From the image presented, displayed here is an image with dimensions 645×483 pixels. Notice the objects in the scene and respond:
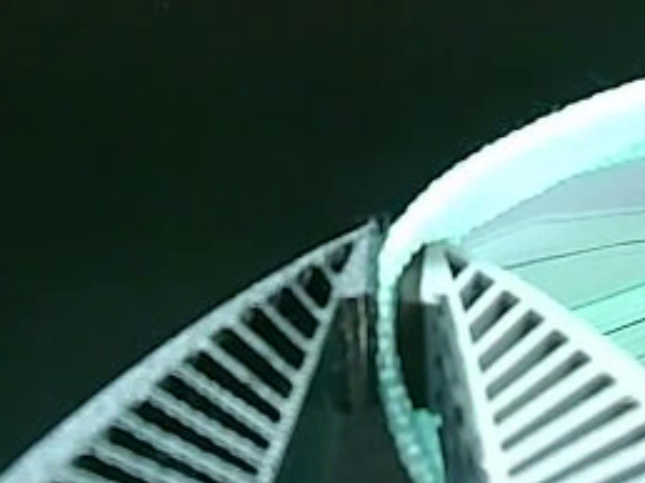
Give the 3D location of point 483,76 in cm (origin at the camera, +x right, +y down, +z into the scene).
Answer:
(5.7, -5.9, 40.0)

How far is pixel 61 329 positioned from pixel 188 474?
0.323 metres

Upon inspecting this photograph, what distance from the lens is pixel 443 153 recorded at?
393 mm

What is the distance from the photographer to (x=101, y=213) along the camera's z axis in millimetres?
429

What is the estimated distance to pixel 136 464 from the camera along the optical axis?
10.2 centimetres

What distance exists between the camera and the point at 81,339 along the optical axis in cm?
41.1

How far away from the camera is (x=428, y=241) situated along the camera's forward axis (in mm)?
146

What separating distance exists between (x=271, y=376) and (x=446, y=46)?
30.9 cm

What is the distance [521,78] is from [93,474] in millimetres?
317

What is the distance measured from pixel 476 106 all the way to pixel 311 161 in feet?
0.205

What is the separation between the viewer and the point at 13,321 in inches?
16.65

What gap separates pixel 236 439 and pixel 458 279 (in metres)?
0.036

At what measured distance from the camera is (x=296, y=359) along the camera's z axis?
122 millimetres

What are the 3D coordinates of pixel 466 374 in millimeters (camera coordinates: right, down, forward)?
(14, 13, 112)

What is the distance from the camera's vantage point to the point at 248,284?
15.72 inches

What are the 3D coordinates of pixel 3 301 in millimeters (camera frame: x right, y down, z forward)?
(-111, 20, 427)

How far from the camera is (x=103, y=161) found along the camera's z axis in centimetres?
43.8
